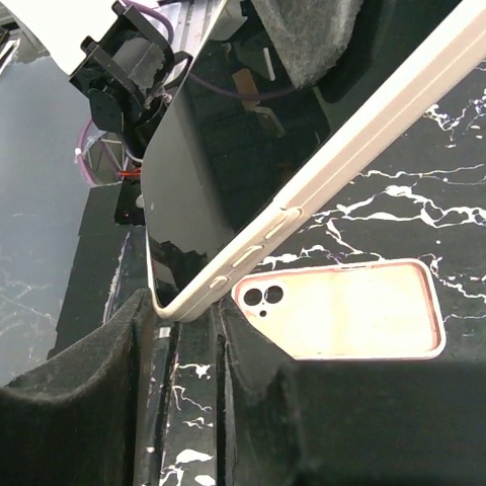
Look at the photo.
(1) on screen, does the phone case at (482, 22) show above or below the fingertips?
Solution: above
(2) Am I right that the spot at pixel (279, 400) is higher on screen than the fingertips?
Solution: no
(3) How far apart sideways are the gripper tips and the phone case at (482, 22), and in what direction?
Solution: 4.8 cm right
